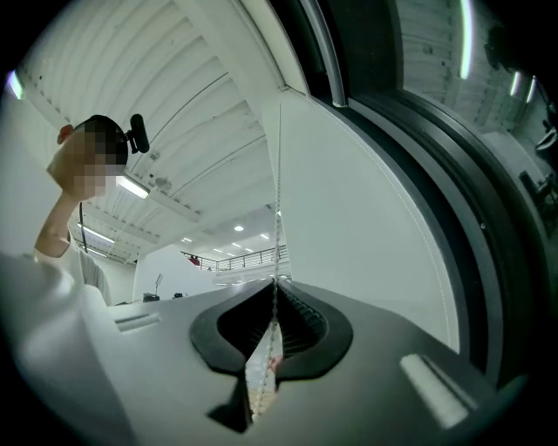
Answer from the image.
- How much more distant than the point at (178, 238) is the point at (171, 249)? Give it in metres. A rough figure will do. Return JSON.
- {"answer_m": 1.6}
- How much distance separates the camera from the point at (214, 213)? Give it in metres. A rough figure will do. Return JSON.
- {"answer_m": 2.1}
- Identify the one closer to the camera: the point at (223, 199) or the point at (197, 141). Return JSON.
- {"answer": "point at (197, 141)"}
- please estimate depth for the point at (178, 295)
Give it in metres. A rough figure will do. Return JSON.
- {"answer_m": 3.6}
